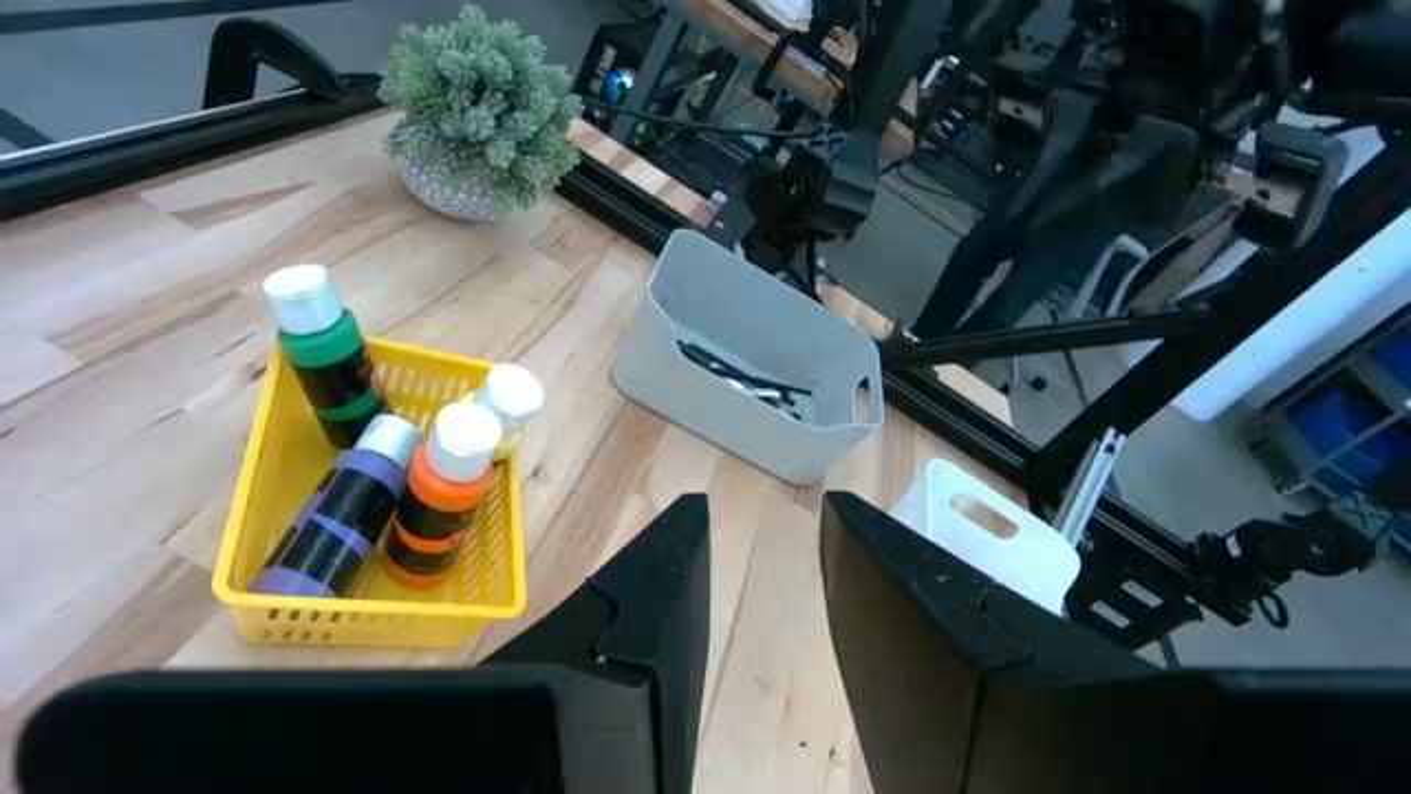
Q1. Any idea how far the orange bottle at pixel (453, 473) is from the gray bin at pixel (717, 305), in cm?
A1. 35.2 centimetres

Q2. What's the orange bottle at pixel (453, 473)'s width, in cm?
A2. 3.0 centimetres

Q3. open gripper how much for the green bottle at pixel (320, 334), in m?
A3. 0.032 metres

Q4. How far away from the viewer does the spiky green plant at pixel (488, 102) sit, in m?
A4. 0.489 metres

